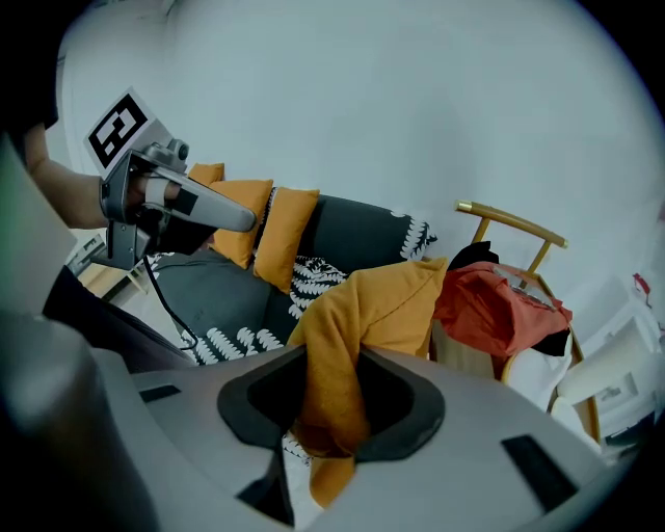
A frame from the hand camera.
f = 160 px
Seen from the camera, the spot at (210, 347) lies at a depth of 37.1 centimetres.
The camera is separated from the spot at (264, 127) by 50.3 centimetres.
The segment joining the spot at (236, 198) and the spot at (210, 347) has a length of 59.2 centimetres.
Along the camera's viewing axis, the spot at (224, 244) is 62.4 centimetres out.
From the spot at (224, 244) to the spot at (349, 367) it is 75.3 centimetres.
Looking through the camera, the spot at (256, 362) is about 7.1 centimetres away.
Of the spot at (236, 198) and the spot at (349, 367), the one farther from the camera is the spot at (236, 198).
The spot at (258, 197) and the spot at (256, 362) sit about 67.1 centimetres from each other.
